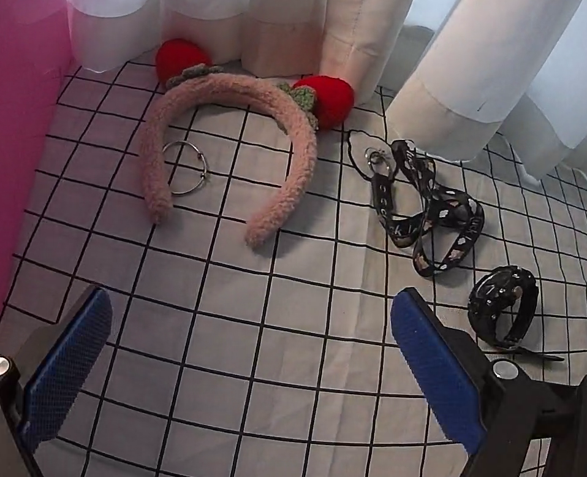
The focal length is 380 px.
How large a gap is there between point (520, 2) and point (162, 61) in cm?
31.5

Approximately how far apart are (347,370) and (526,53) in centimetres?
28.2

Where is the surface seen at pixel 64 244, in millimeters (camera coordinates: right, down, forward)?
(-171, 10, 247)

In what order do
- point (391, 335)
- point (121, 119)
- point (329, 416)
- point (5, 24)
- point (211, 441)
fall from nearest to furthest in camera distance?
point (5, 24) → point (211, 441) → point (329, 416) → point (391, 335) → point (121, 119)

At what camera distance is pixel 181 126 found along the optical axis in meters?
0.316

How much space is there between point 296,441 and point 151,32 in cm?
39.3

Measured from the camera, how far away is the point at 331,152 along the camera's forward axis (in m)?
0.340

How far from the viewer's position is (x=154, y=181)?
26.4 cm

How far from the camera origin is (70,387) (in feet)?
0.259

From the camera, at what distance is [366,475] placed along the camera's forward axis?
23.0cm

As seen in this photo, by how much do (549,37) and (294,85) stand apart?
24.0cm

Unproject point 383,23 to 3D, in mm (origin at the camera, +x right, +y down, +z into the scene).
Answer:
(81, -177, 275)

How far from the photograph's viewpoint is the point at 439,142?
0.345 metres

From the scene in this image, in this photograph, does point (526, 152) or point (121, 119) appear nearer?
point (121, 119)

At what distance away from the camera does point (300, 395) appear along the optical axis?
24.7 cm

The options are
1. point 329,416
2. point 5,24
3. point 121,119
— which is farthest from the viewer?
point 121,119

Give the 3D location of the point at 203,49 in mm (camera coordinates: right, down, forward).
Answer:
(-87, -185, 331)

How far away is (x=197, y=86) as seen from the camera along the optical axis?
0.304 m

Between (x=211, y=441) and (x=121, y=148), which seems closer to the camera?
(x=211, y=441)

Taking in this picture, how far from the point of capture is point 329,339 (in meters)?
0.268

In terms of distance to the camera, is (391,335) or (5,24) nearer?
(5,24)

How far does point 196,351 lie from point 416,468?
18.9 centimetres

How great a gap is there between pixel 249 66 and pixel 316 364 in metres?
0.288
